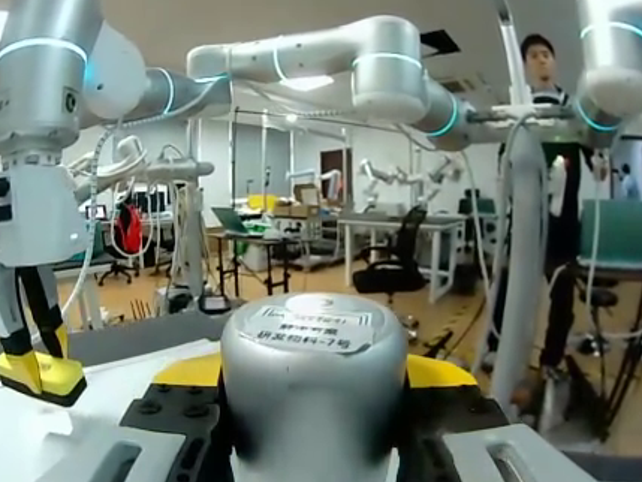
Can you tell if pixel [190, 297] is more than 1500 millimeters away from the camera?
Yes.
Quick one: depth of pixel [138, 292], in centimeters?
It's roughly 301.1 centimeters from the lens.
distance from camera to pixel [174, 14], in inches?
It's roughly 79.9 inches from the lens.
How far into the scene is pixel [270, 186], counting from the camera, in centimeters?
Estimated at 504.8 centimeters.
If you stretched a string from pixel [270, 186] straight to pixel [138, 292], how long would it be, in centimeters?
About 276.3 centimeters, straight-line.
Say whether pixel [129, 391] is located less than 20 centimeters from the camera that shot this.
No.
